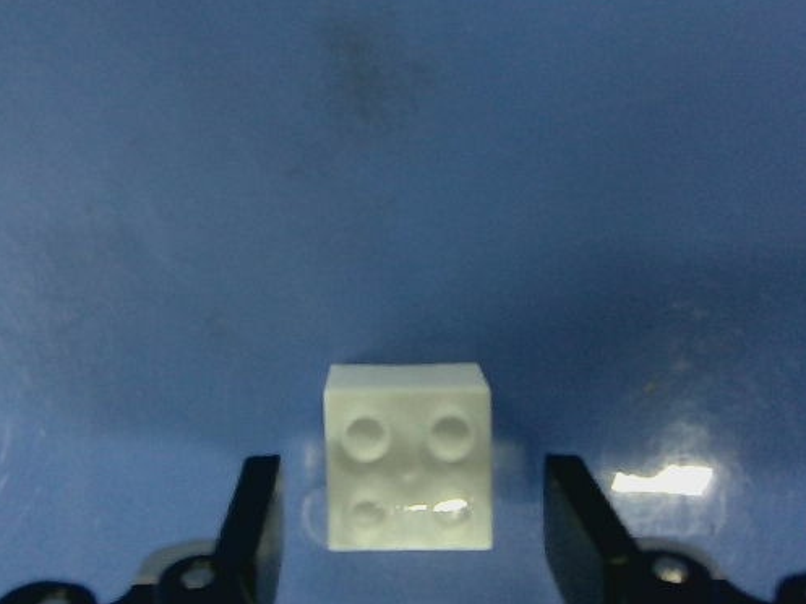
Measured left/right from the fingertips, the blue tray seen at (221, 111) sits 4 cm to the left.
The white block sits 2 cm from the gripper's fingertips.
For the jaws to point directly at the blue tray, the camera frame direction is up.
